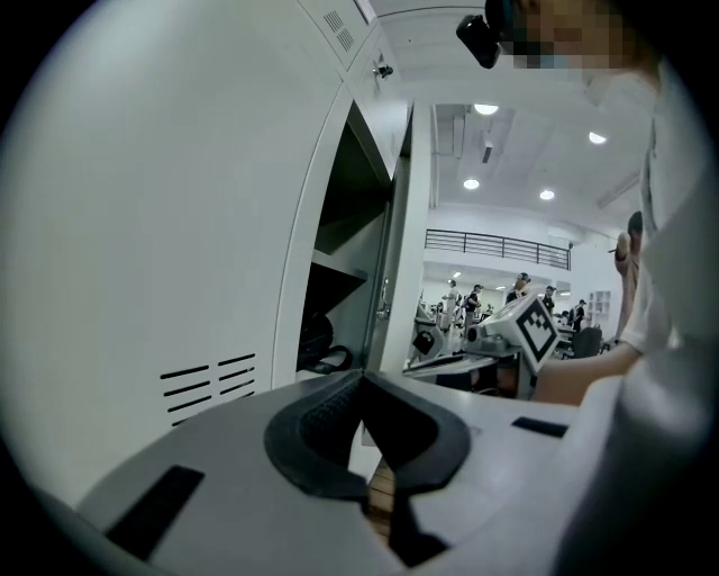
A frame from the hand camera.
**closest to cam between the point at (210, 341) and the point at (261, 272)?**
point at (210, 341)

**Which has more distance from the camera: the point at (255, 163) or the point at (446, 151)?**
point at (446, 151)

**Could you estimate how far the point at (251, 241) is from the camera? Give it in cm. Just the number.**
10.2

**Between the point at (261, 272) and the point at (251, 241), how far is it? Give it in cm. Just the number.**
2.3

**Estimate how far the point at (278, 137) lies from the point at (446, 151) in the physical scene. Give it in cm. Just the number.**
540.3

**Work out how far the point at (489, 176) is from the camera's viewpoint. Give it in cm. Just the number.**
350.4

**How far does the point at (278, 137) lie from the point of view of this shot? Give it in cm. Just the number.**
9.6

